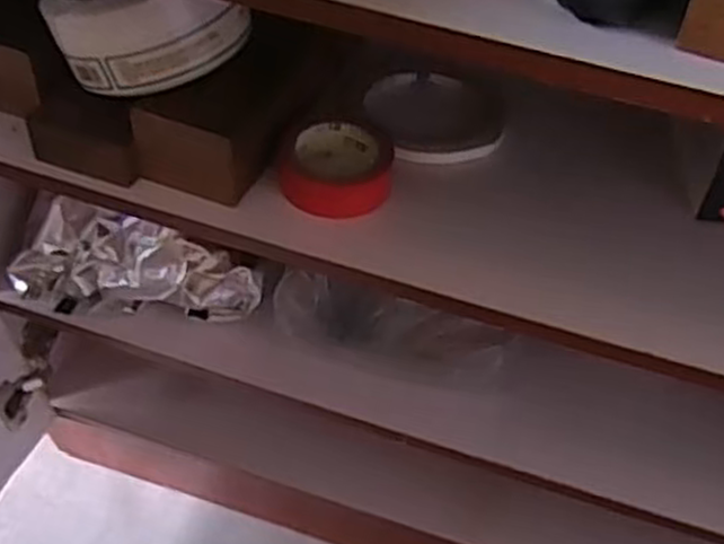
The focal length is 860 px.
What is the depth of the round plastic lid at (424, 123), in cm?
54.6
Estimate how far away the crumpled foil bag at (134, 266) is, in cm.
60.2
